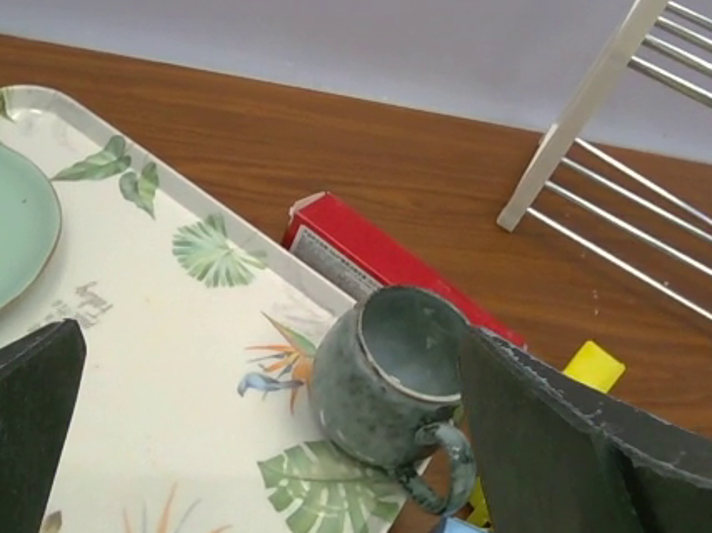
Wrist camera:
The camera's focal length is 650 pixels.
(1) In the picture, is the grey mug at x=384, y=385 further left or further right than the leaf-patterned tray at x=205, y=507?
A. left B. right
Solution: B
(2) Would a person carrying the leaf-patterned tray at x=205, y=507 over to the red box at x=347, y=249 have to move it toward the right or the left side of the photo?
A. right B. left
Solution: A
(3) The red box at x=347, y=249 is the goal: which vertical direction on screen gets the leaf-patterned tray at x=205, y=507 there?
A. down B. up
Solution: B
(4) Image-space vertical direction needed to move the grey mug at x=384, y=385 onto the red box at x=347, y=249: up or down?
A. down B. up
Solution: B
